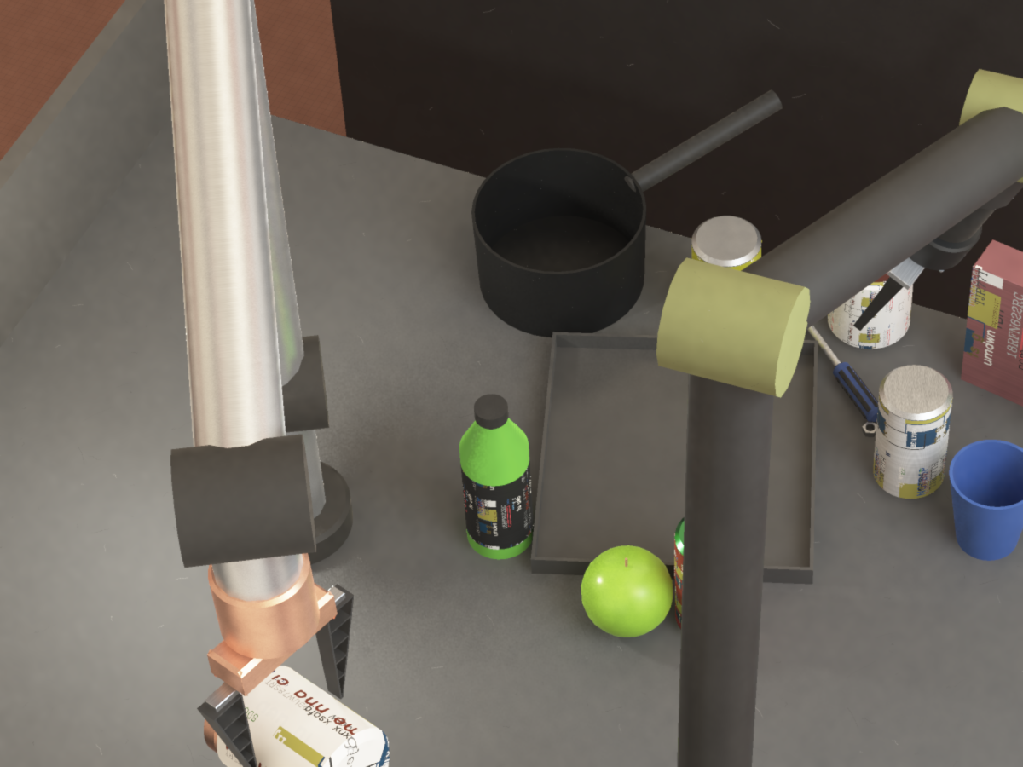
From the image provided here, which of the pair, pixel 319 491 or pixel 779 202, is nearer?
pixel 319 491

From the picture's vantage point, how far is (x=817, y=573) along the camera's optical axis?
8.898ft

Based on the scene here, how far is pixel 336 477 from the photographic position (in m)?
2.77

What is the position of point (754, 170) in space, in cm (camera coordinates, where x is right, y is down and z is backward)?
(27.7, -24.3, -339.1)

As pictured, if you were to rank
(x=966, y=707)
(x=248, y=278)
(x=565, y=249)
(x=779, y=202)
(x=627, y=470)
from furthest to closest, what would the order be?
(x=779, y=202) > (x=565, y=249) > (x=627, y=470) > (x=966, y=707) > (x=248, y=278)

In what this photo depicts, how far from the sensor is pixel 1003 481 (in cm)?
271.4

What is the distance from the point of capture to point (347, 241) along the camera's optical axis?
3.01 meters

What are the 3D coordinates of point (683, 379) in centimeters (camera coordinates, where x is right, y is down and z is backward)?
(16.5, -0.4, -286.7)

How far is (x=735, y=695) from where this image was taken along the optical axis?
215.4 cm

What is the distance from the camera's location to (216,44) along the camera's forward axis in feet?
7.20

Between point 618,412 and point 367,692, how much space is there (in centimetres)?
39.0

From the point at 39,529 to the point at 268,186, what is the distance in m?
0.52

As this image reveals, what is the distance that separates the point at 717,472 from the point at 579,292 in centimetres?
89.8

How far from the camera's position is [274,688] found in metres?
2.24

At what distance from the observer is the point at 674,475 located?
279.0 centimetres

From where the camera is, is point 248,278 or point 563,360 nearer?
point 248,278

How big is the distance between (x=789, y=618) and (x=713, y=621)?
0.60m
